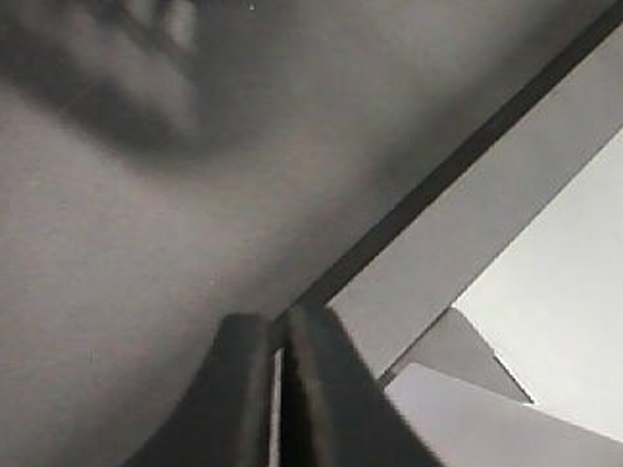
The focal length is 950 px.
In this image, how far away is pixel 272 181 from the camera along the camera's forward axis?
1.095 ft

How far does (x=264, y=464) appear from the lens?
3.60 inches

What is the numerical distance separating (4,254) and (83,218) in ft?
0.089

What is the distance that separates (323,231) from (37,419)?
0.367ft

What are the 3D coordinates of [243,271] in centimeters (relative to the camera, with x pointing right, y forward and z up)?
(-2.3, 32.1, -1.3)

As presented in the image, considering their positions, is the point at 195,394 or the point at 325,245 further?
the point at 325,245

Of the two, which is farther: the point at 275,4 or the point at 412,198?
the point at 275,4

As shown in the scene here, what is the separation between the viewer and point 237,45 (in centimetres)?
34.8

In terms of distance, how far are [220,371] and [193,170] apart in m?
0.232

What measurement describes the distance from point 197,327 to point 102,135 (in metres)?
0.073

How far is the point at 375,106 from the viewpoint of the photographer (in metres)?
0.355

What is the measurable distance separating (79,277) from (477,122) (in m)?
0.160

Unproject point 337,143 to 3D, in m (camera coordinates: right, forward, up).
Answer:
(0.009, 0.345, 0.033)

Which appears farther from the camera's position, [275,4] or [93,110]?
[275,4]

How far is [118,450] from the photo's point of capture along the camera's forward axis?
0.293m

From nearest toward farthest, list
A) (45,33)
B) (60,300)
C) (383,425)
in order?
(383,425)
(60,300)
(45,33)

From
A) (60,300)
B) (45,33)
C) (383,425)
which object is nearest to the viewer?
(383,425)

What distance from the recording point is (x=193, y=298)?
31.3cm

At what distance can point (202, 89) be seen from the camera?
0.338 m

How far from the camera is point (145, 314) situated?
30.7 cm

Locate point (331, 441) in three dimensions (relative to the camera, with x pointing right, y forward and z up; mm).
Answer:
(2, 88, -19)

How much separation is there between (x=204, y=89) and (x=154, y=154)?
1.27 inches

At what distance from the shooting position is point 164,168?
324mm
